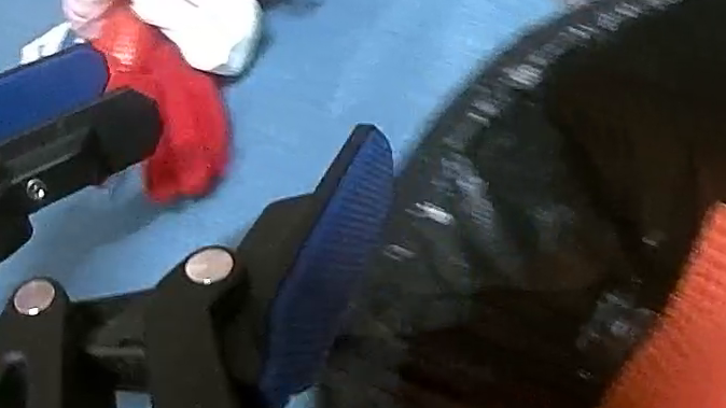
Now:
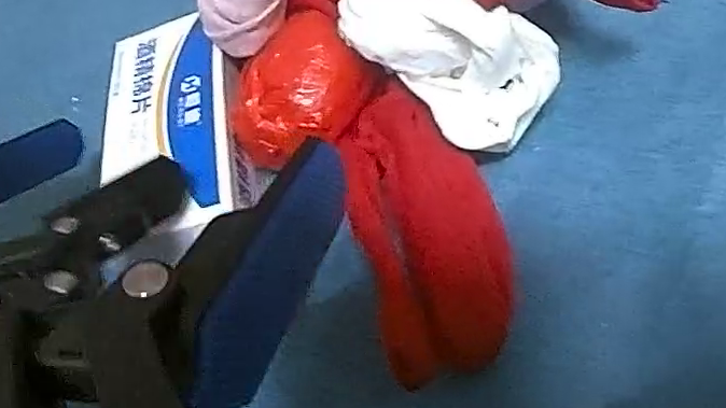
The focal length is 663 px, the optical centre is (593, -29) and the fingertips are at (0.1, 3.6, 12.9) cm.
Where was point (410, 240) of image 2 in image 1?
[164, 121]
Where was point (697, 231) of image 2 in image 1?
[330, 108]
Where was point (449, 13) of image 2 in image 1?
out of view
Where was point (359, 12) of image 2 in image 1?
out of view
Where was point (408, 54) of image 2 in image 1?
[167, 18]
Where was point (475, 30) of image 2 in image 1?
out of view
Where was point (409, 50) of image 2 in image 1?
[168, 15]
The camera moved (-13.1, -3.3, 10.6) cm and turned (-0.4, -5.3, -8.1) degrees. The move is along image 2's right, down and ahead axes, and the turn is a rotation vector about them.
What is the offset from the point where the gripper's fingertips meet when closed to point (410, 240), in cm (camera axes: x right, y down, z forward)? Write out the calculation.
Match in image 1: (164, 121)
Lens distortion: significant, but it mostly cancels in the depth
With the camera's turn undone = (164, 121) rotated by (0.4, 5.3, 8.1) degrees = (231, 54)
Disparity in y = 54 - 240 = -186 px
Pixels from centre = 54 - (-29) = 83 px
Depth = (focal length * move down - pixels from centre * move ahead) / disparity = (663 * (-3.3) - 83 * 10.6) / (-186) = (-2187.9 - 879.8) / (-186) = -3067.7 / (-186) = 16.5 cm
Right of the camera ≈ -5.0 cm
Down from the camera ≈ 7.3 cm
Offset = (right, down, depth) - fingertips = (-5.0, 7.3, 16.5) - (0.1, 3.6, 12.9) = (-5.1, 3.7, 3.6) cm
Between the fingers? no
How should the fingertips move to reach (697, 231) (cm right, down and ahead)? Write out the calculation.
Match in image 1: (330, 108)
Lens distortion: too large to triangulate
Depth by eye ≈ 18.5 cm
Right of the camera ≈ 3.1 cm
Down from the camera ≈ 7.8 cm
Offset = (right, down, depth) - fingertips = (3.1, 7.8, 18.5) - (0.1, 3.6, 12.9) = (3.0, 4.2, 5.6) cm
Between the fingers? no
